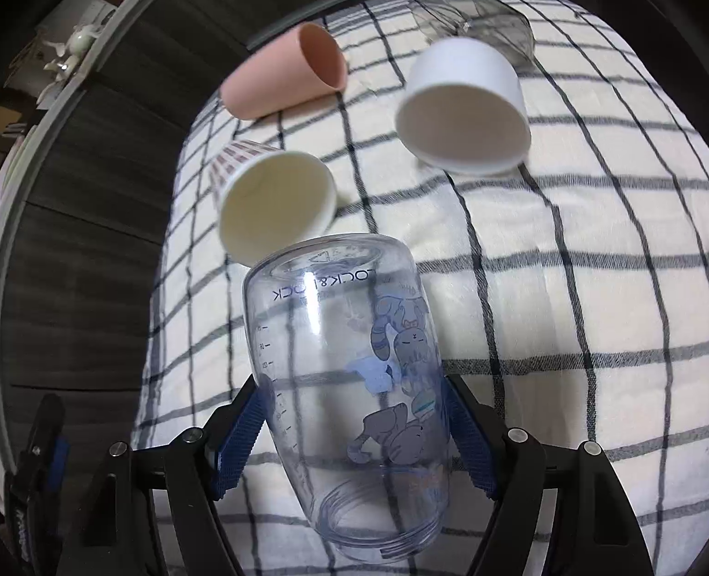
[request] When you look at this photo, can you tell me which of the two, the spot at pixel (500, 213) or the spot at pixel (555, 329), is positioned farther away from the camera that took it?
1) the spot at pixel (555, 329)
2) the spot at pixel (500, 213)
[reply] 2)
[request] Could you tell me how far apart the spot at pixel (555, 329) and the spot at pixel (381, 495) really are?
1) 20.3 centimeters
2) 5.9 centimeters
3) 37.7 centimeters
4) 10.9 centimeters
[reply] 4)
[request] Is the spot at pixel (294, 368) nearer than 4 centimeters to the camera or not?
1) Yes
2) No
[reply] 2)
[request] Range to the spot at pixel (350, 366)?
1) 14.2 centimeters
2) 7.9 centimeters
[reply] 2)
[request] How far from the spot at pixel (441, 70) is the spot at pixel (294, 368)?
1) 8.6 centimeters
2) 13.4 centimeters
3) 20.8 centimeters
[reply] 2)
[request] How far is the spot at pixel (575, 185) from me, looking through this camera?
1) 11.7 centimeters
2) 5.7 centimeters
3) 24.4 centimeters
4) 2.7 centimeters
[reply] 1)
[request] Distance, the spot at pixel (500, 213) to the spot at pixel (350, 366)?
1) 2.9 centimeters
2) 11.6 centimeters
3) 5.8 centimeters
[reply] 2)
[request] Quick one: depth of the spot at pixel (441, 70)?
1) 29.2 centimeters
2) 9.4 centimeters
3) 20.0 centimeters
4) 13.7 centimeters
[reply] 2)
